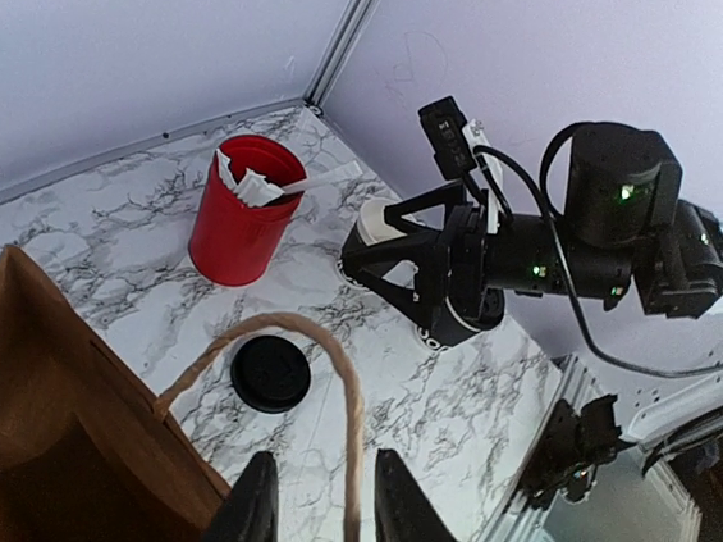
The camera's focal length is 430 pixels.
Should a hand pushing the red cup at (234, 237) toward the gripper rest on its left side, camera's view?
yes
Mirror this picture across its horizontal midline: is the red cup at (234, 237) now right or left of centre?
left
